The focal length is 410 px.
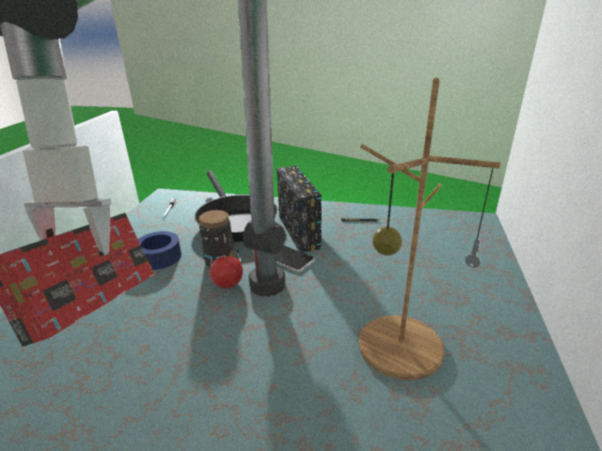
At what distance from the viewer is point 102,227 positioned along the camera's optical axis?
446 mm

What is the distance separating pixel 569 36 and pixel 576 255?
0.452 m

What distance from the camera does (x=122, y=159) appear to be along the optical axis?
1.402 metres

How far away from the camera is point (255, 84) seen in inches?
28.20

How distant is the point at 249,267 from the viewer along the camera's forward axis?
39.96 inches

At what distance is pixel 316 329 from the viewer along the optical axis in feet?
2.691

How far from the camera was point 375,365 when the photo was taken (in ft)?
2.365

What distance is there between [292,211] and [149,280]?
391 millimetres

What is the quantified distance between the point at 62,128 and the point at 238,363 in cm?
49.9

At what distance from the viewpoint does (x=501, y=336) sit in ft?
2.598

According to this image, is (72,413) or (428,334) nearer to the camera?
(72,413)

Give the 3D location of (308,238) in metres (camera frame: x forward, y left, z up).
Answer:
(1.053, -0.021, -0.033)

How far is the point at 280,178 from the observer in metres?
1.135

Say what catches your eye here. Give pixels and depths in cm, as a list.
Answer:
- ball (387, 241): 53.3 cm
- box (299, 209): 100.4 cm
- jar (215, 236): 95.7 cm

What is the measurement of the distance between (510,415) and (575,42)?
2.311 ft

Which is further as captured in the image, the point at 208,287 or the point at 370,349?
the point at 208,287

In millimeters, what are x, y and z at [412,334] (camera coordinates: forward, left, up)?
(784, -214, -209)
